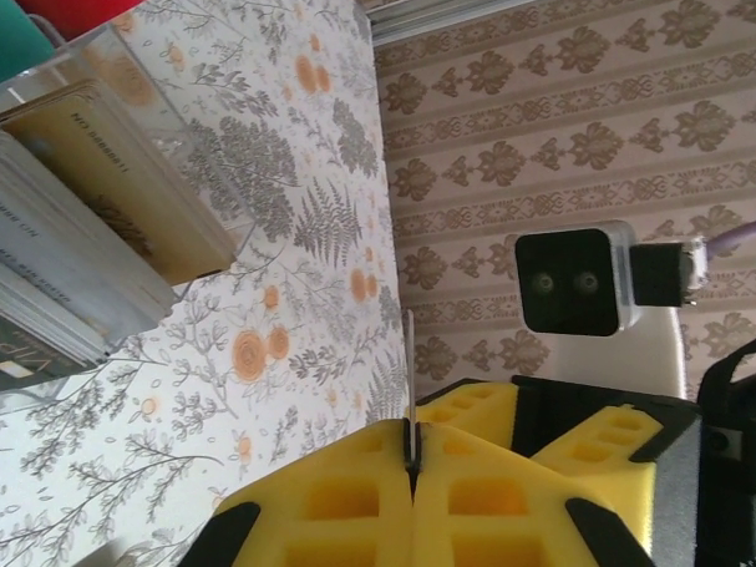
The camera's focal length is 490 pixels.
What's the lateral misalignment of the red card at (x=79, y=0) relative to the jaws? No need to be exact. Around 11 centimeters to the left.
Distance from the jaw tips to the red card at (x=79, y=0) along the approach axis? No need to be exact. Approx. 11 centimeters.
